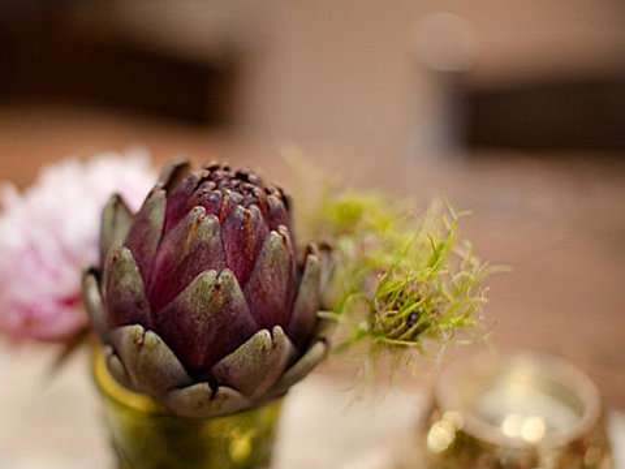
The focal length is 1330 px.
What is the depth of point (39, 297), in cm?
51.6
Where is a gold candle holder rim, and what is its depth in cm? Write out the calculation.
Location: (499, 370)
Endpoints: (436, 386), (600, 401)
Span in pixels = √((600 − 436)² + (401 − 386)²) = 165 px
Real span ≈ 7.2 cm
Depth = focal length × real span / span in pixels = 1330 × 7.2 / 165 = 58.0 cm
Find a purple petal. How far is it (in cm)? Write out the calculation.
Location: (206, 321)
Endpoints: (179, 357), (236, 279)
Span in pixels = √((236 − 179)² + (357 − 279)²) = 97 px
Real span ≈ 3.2 cm
Depth = focal length × real span / span in pixels = 1330 × 3.2 / 97 = 43.9 cm
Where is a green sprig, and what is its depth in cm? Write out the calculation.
Location: (396, 279)
Endpoints: (294, 154), (451, 344)
Span in pixels = √((451 − 294)² + (344 − 154)²) = 246 px
Real span ≈ 8.9 cm
Depth = focal length × real span / span in pixels = 1330 × 8.9 / 246 = 48.1 cm
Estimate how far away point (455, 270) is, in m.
0.498
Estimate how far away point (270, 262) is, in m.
0.444
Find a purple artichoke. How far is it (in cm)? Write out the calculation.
Location: (206, 292)
Endpoints: (169, 164), (240, 409)
Span in pixels = √((240 − 169)² + (409 − 164)²) = 255 px
Real span ≈ 8.6 cm
Depth = focal length × real span / span in pixels = 1330 × 8.6 / 255 = 44.9 cm
